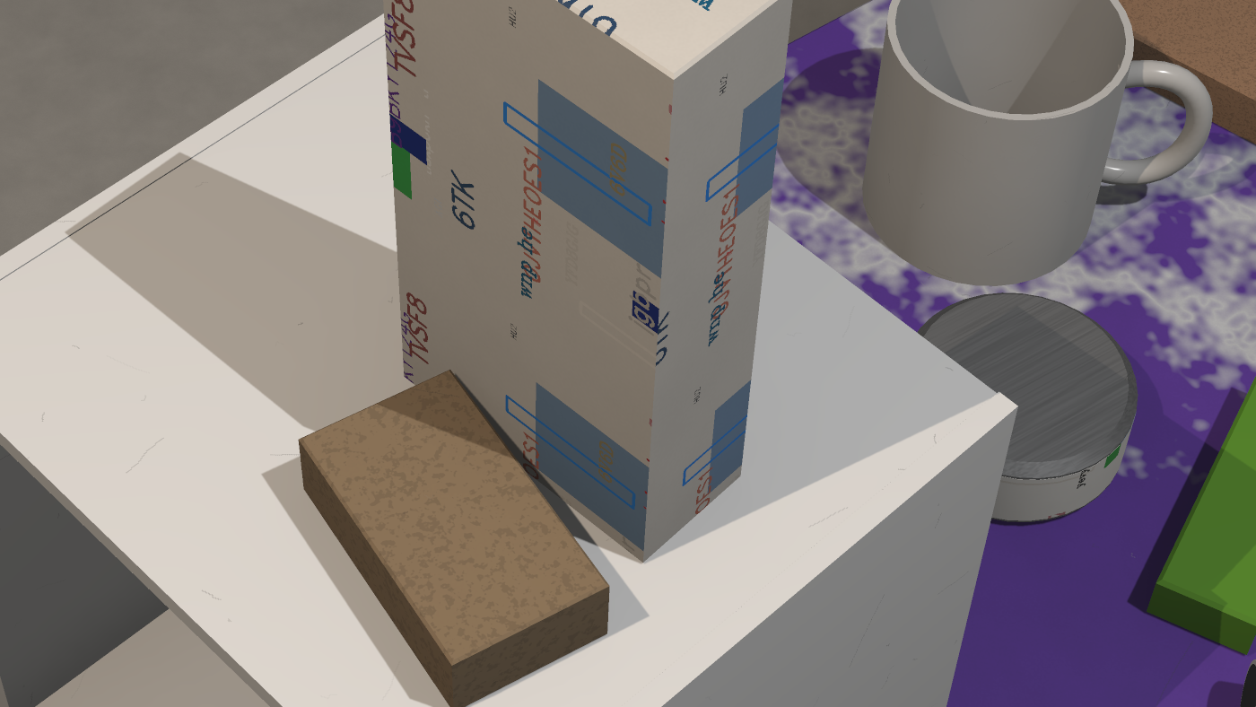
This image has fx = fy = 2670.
**Question:** What's the z-distance of the box located at (454, 539) from the camera?
(1) 32.9 centimeters
(2) 67.1 centimeters
**Answer:** (2)

**Question:** What's the z-distance of the can located at (1051, 394) from the camera?
(1) 165.7 centimeters
(2) 95.8 centimeters
**Answer:** (2)

**Question:** What's the z-distance of the mug located at (1000, 167) from the camera?
(1) 16.5 centimeters
(2) 98.2 centimeters
(3) 29.9 centimeters
(4) 54.2 centimeters
**Answer:** (2)

